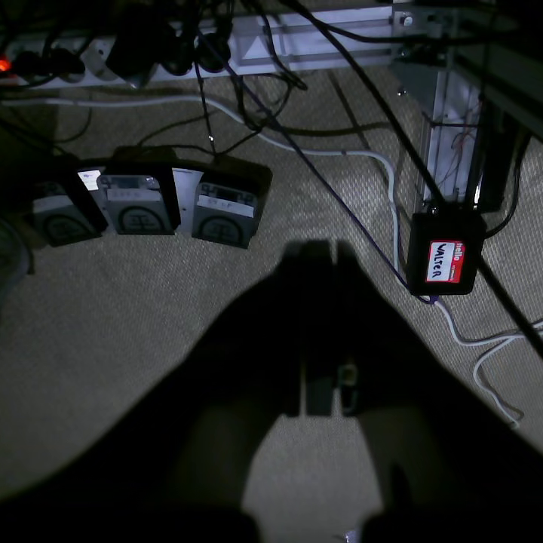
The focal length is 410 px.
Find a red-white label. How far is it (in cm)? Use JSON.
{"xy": [445, 261], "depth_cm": 60.3}
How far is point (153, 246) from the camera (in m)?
0.697
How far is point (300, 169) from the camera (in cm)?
61.2
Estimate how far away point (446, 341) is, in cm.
82.2
